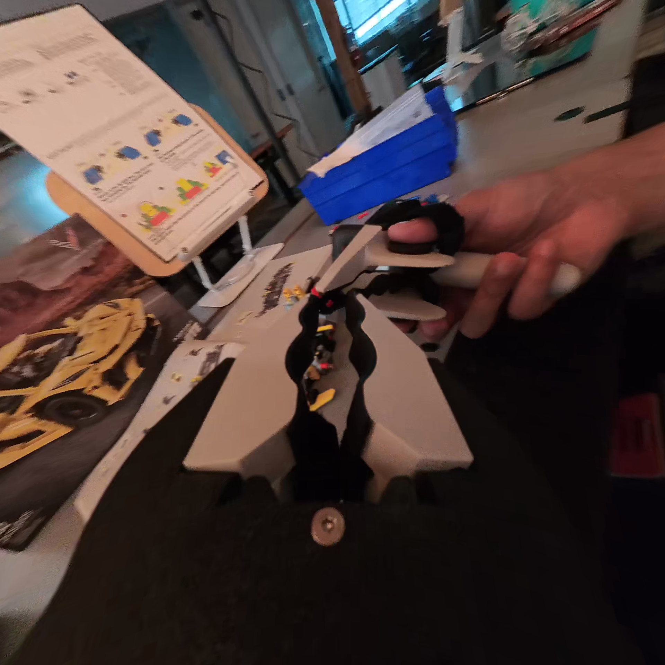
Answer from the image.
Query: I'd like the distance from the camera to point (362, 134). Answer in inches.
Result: around 19.6 inches
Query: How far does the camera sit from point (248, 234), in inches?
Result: around 26.6 inches
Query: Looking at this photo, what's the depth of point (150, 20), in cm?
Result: around 324.1 centimetres
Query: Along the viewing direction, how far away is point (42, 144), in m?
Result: around 0.453 metres
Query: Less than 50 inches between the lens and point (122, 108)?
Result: yes
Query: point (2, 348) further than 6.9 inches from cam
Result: yes
